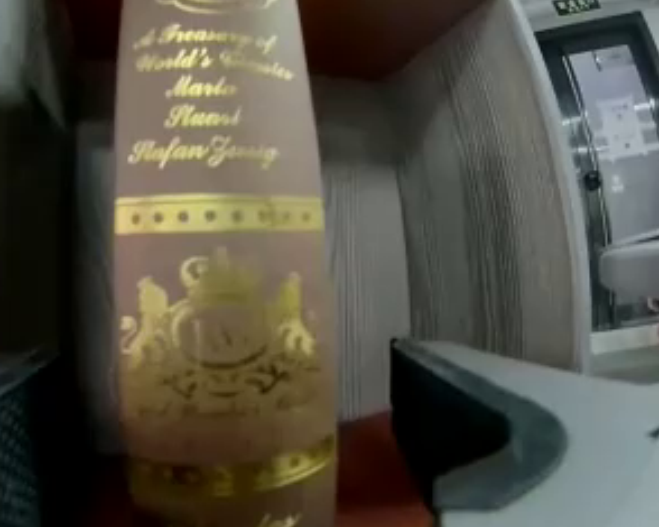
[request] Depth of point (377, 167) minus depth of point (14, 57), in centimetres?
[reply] The depth gap between point (14, 57) and the farther point (377, 167) is 20.2cm.
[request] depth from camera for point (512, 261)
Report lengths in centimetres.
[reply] From where the picture was taken, point (512, 261) is about 19.8cm away.
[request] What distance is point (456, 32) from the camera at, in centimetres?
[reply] The scene depth at point (456, 32) is 19.5cm.
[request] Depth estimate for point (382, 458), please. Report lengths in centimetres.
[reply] From the viewpoint of this photo, point (382, 458) is 20.4cm away.
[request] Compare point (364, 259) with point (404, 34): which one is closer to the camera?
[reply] Comparing point (364, 259) with point (404, 34), the nearer to the camera is point (404, 34).
